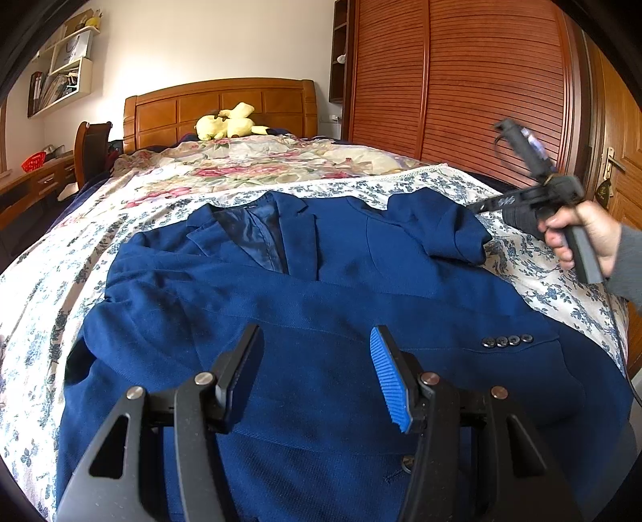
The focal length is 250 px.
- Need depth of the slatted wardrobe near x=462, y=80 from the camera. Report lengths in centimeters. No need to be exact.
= 66
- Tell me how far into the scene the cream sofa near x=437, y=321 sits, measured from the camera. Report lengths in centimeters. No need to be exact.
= Cream sofa not visible.
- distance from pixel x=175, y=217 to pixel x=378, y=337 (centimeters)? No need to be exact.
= 46
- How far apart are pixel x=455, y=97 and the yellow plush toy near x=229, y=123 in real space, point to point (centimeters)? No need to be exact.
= 130
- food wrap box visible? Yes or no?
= No.
